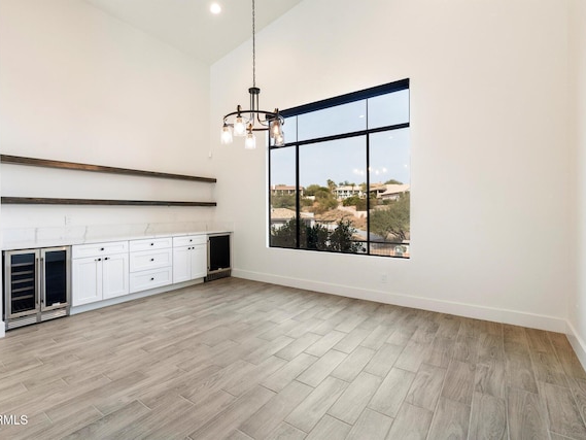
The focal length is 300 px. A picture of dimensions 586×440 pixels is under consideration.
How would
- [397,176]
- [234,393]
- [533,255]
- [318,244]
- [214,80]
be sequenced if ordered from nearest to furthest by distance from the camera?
[234,393], [533,255], [397,176], [318,244], [214,80]

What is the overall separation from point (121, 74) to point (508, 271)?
6.19m

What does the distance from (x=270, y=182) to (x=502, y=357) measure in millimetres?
4141

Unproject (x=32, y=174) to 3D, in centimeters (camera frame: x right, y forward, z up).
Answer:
(-349, 392, 61)

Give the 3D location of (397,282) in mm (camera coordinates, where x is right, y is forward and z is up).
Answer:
(1426, 4211, -867)

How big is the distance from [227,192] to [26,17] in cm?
376

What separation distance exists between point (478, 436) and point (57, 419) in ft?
8.36

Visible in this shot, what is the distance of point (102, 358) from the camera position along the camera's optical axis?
2.64 m

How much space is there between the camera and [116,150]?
15.8 feet

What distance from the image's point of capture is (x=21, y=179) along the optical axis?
382cm

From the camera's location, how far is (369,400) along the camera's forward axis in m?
2.11

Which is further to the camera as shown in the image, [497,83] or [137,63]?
[137,63]

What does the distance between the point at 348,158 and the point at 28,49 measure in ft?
15.2

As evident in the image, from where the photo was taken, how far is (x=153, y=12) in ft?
15.7

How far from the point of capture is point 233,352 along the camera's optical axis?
2789mm

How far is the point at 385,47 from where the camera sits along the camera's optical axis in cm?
425

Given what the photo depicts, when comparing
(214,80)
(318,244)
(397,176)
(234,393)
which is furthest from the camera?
(214,80)

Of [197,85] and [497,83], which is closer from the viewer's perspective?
[497,83]

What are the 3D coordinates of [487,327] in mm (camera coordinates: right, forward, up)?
(2153, 3425, -1189)

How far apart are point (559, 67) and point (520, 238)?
71.4 inches

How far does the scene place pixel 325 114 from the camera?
16.5ft

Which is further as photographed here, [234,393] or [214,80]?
[214,80]

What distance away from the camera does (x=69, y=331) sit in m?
3.23
